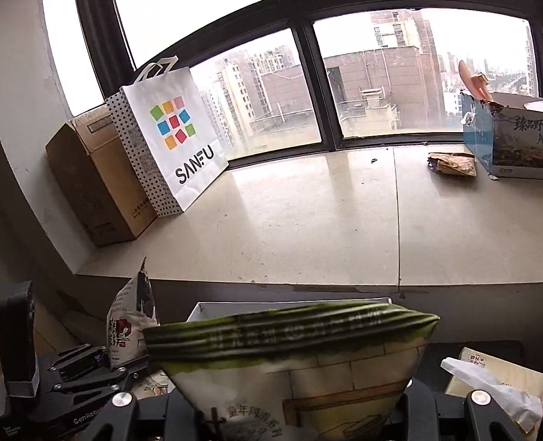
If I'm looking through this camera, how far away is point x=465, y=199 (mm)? 386 millimeters
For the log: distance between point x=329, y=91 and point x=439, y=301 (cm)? 64.4 centimeters
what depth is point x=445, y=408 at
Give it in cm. 5.3 centimeters
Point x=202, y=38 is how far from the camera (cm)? 72.4 centimeters
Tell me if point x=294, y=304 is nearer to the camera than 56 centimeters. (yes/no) yes
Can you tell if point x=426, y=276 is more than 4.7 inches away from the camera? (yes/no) yes
